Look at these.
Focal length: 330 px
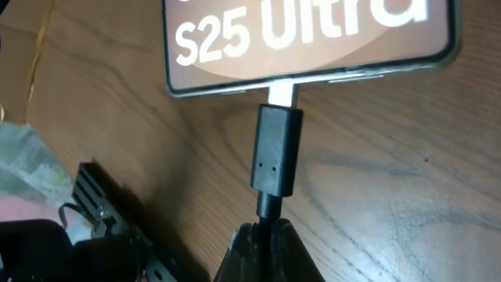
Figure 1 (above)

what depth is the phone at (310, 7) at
7.3 cm
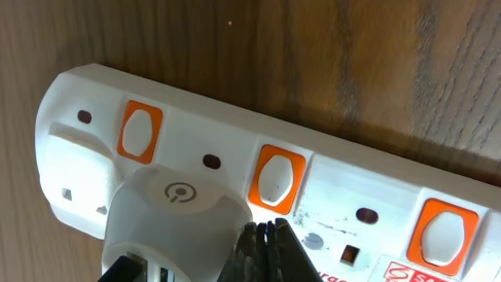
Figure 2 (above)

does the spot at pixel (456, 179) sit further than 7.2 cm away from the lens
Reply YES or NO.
YES
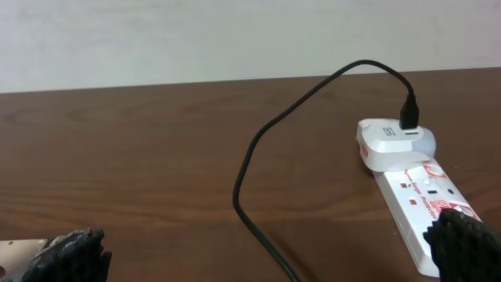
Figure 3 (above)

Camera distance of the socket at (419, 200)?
29.6 cm
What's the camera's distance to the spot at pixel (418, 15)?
53.6 cm
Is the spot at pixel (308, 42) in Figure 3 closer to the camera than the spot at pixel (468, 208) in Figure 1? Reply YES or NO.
NO
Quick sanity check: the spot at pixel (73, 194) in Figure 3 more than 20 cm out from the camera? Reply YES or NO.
YES
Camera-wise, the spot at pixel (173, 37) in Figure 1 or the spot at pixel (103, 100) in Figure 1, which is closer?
The spot at pixel (173, 37) in Figure 1
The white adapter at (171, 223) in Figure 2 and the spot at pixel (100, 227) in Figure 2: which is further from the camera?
The spot at pixel (100, 227) in Figure 2
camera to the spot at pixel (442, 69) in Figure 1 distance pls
22.3 cm
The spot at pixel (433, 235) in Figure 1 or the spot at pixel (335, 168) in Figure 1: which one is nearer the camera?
The spot at pixel (433, 235) in Figure 1
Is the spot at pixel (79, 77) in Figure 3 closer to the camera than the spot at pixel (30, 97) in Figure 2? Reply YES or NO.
NO
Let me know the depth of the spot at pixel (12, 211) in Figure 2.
21.9 cm
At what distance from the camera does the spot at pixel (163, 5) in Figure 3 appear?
54.8 cm
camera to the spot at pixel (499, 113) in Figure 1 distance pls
20.2 cm
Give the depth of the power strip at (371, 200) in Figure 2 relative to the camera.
10.6 cm
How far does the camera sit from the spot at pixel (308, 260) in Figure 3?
28.5 cm
